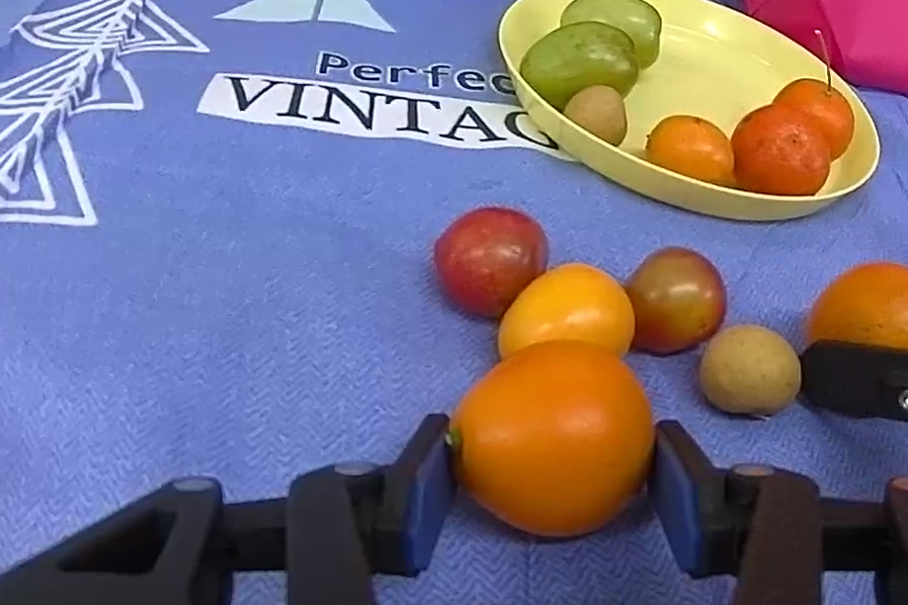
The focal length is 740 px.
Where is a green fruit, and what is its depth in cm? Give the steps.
Position in the image: (587, 53)
Endpoints: (522, 77), (634, 50)
Apparent size = √((634 − 522)² + (77 − 50)²) = 115 px
True size ≈ 4.8 cm
Depth = focal length × true size / apparent size = 740 × 4.8 / 115 = 30.9 cm
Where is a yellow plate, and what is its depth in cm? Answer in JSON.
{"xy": [719, 67], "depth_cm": 38.1}
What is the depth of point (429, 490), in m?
0.12
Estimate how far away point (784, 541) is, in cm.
8.2
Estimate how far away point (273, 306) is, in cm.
19.2
